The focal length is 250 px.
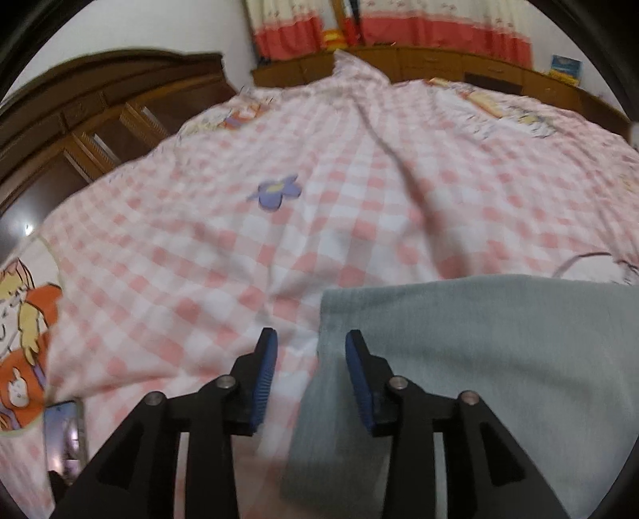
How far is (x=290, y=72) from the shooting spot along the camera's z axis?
1.428 m

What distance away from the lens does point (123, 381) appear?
125 millimetres

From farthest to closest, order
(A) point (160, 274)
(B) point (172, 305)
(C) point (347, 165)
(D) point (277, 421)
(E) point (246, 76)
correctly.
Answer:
(E) point (246, 76)
(C) point (347, 165)
(A) point (160, 274)
(B) point (172, 305)
(D) point (277, 421)

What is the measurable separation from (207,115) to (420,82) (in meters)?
0.791

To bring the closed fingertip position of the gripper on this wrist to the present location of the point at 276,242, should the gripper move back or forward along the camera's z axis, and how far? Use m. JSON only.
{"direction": "forward", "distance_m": 0.043}

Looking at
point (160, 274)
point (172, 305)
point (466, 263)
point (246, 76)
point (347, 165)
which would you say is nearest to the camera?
point (466, 263)

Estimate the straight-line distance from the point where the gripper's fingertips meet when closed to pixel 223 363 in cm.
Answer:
5.8

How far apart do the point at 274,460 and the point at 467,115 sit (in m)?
0.511

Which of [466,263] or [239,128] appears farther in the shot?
[239,128]

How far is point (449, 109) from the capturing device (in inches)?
12.41

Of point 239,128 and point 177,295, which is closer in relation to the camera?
point 177,295

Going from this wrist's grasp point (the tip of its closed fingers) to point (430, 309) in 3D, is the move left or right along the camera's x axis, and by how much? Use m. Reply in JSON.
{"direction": "right", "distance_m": 0.070}

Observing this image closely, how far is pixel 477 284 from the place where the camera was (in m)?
0.123

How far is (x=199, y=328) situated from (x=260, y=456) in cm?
9.4

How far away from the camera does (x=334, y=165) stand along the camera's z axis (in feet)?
0.762

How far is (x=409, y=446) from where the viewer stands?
0.162 feet

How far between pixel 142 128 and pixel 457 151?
35.83 inches

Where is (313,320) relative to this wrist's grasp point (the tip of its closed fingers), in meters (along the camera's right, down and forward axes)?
(0.003, -0.005, 0.021)

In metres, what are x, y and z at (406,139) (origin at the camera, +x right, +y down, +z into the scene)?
(0.113, -0.156, 0.239)

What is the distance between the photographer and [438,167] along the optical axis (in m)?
0.189

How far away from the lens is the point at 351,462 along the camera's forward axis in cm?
8.6

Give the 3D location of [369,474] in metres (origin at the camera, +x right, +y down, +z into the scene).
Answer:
(0.027, 0.090, 0.080)

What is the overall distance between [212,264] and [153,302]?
59 millimetres

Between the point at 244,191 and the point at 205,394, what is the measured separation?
0.194 meters

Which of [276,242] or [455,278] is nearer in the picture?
[455,278]

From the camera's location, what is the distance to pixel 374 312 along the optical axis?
14.1cm

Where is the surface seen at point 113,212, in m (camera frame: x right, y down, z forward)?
(-0.286, -0.089, 0.265)
